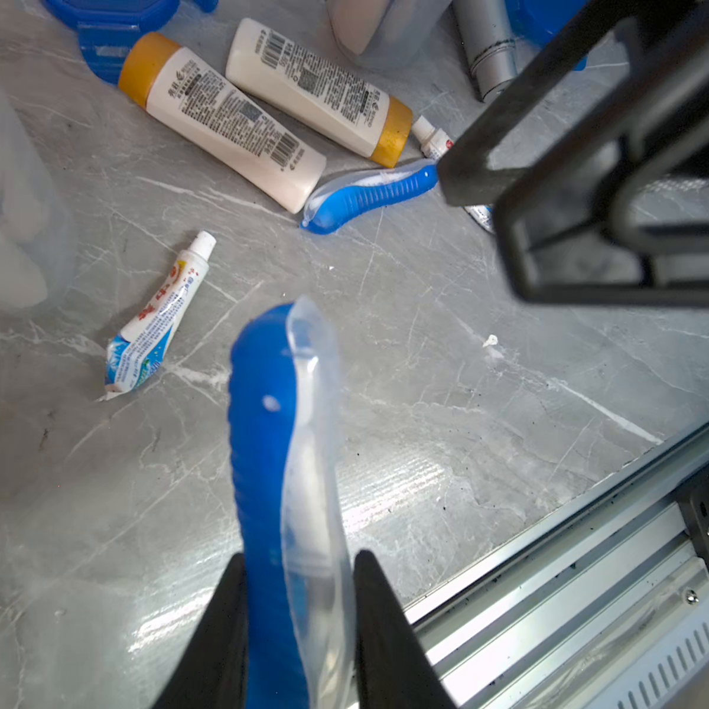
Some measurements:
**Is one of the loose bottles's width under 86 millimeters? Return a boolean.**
true

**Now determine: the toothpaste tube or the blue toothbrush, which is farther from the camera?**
the toothpaste tube

